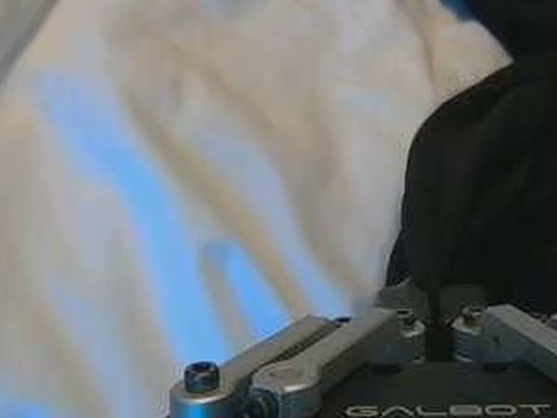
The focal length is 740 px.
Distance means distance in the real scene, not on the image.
what is distance between the spot at pixel 110,304 and the spot at pixel 10,334 Roughly 3.6 cm in a straight line.
If you measured straight from the spot at pixel 302,247 to the spot at pixel 157,170 with a ruler, what would you get? The distance is about 7.2 cm.
between the spot at pixel 226,136 and the spot at pixel 110,304 which is further from camera The spot at pixel 226,136 lies farther out.
I need to know which of the spot at pixel 10,334 and the spot at pixel 384,243 is farther from the camera. The spot at pixel 384,243.
how far apart the spot at pixel 285,127 and the spot at pixel 226,136 3.5 cm
Is the spot at pixel 285,127 in excess of 50 cm from the lens? Reply YES or NO. NO
how far away is the spot at pixel 302,247 from the camera in this shot It's roughly 33.5 cm from the lens.
